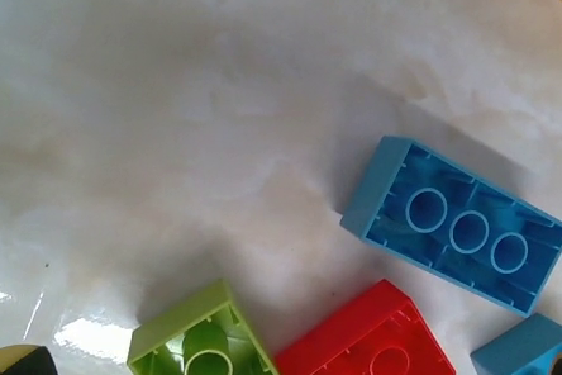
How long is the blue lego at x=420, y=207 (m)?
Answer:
about 0.066 m
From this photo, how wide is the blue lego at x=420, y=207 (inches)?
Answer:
about 1.2 in
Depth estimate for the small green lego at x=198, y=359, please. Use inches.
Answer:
about 5.7 in
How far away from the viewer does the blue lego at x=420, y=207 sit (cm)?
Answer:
about 14.9 cm
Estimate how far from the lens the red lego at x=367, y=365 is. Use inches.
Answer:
about 5.8 in
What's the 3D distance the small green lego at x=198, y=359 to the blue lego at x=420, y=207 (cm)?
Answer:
about 7.9 cm
